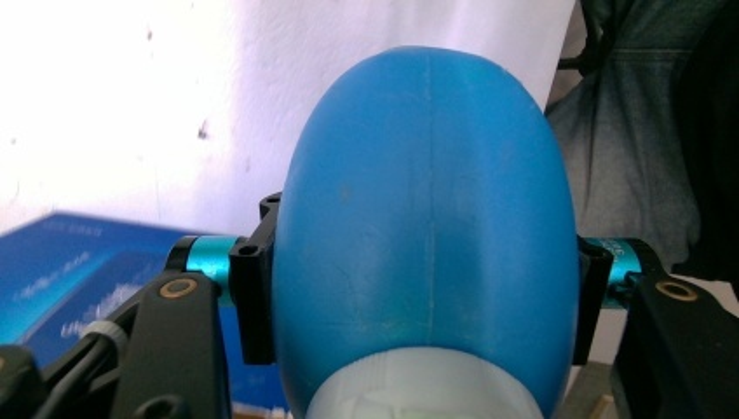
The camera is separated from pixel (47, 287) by 232 mm.
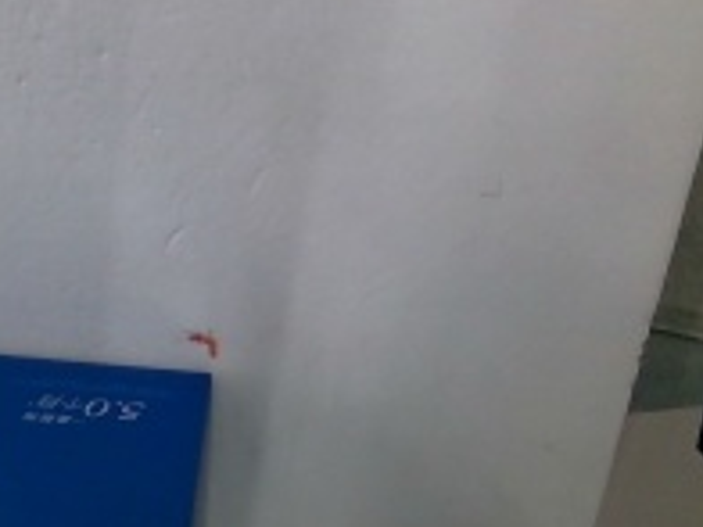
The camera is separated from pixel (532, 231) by 249 mm.
